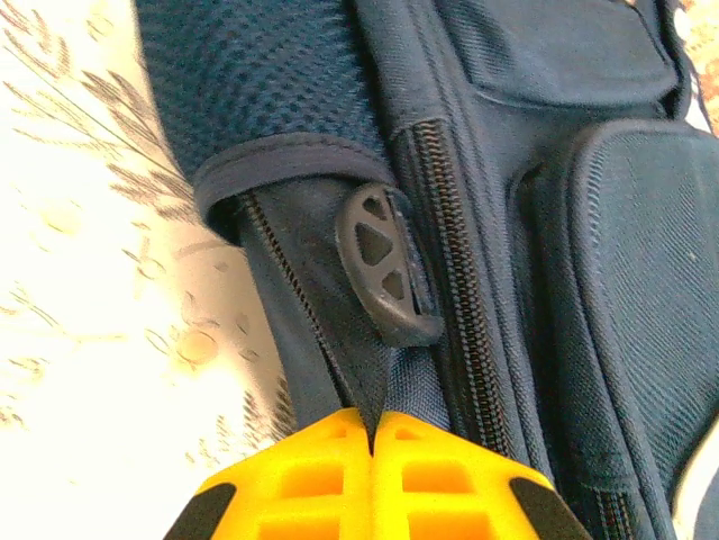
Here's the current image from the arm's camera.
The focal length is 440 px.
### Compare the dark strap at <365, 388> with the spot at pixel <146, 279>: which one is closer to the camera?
the dark strap at <365, 388>

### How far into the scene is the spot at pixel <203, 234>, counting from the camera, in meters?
0.157 meters

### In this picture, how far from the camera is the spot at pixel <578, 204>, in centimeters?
12.9 centimeters

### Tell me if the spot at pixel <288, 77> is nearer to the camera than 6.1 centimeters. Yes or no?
no

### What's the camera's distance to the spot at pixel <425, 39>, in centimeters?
10.7 centimeters

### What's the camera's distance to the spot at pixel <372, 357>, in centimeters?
8.7 centimeters

